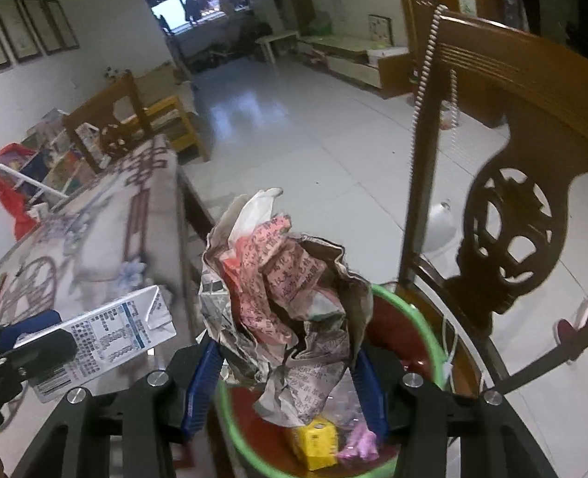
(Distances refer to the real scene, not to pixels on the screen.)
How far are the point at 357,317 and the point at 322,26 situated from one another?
3.905 m

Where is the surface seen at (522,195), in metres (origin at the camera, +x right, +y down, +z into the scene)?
(0.275, -0.056, 0.259)

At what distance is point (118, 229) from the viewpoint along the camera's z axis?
422 mm

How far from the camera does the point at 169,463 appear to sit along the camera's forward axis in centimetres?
4.5

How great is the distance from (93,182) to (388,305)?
77.0 centimetres

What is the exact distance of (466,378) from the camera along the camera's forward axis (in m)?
0.427

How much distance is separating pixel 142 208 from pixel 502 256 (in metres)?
0.562

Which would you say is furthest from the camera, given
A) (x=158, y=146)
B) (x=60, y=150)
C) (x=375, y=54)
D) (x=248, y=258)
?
(x=375, y=54)

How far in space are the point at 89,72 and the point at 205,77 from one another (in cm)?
260.3

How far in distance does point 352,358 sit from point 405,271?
52.7cm

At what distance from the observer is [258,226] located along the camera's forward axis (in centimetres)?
8.9

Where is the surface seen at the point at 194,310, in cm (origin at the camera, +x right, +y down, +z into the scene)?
(-12.8, 9.1, 34.3)

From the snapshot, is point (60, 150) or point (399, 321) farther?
point (60, 150)

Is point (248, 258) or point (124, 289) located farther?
point (124, 289)

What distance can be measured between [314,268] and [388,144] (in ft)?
5.872

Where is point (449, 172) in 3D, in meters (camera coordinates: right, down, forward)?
(0.853, -0.371, 1.373)

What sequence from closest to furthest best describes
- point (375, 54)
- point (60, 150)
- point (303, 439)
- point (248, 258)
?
point (248, 258)
point (303, 439)
point (60, 150)
point (375, 54)

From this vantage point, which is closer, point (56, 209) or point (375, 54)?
point (56, 209)

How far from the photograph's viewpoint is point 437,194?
1.294 metres

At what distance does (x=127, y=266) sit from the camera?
0.348 metres

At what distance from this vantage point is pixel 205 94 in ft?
11.514

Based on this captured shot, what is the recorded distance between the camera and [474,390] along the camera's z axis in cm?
40.7

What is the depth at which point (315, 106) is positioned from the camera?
2258mm
